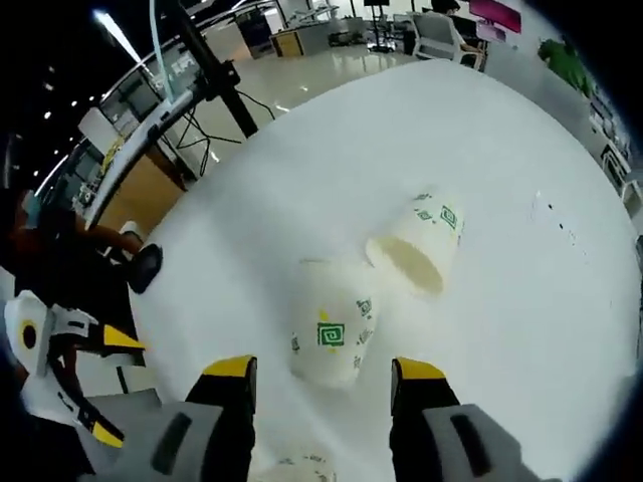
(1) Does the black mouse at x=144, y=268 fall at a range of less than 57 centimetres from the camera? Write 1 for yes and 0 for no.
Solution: 1
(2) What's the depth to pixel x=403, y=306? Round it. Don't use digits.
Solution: eighteen centimetres
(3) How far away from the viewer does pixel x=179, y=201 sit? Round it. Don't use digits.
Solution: thirty-two centimetres
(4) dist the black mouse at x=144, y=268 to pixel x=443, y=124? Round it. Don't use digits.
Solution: fifty-six centimetres
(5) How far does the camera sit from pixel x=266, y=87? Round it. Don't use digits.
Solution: two hundred seventeen centimetres
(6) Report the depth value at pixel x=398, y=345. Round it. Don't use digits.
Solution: sixteen centimetres
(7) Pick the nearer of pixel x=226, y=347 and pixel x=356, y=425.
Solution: pixel x=356, y=425
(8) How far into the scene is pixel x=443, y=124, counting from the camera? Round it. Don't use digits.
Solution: twenty-six centimetres
